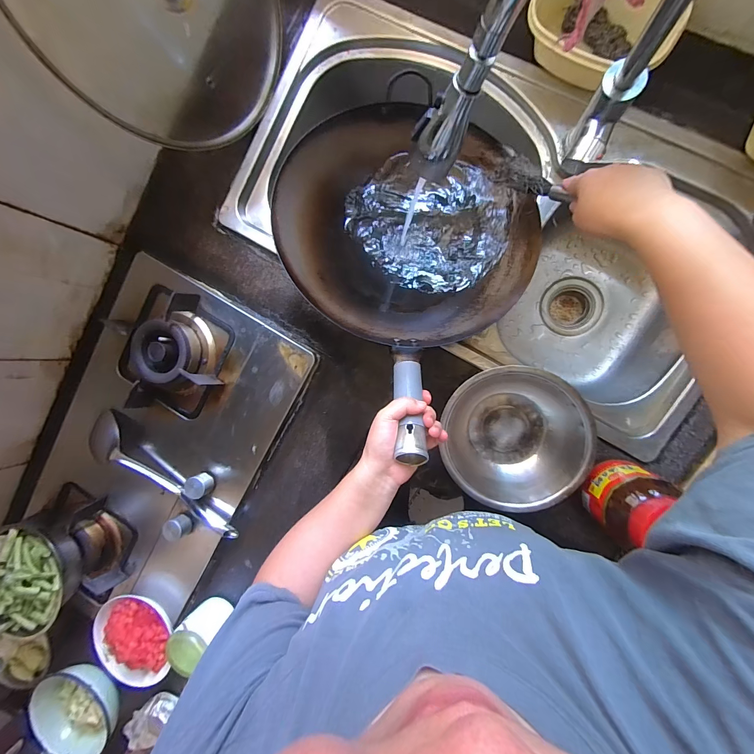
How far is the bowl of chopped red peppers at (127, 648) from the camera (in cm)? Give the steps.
Edge pixels: (131, 595), (131, 688)
Real span ≈ 17.8 cm
Apparent span = 688 − 595 = 93 px
Focal length ≈ 330 px
Depth = focal length × real span / apparent span = 330 × 17.8 / 93 = 63.2 cm
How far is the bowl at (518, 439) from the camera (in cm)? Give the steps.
Edge pixels: (439, 447), (596, 446)
Real span ≈ 23.6 cm
Apparent span = √((596 − 439)² + (447 − 446)²) = 157 px
Depth = focal length × real span / apparent span = 330 × 23.6 / 157 = 49.6 cm
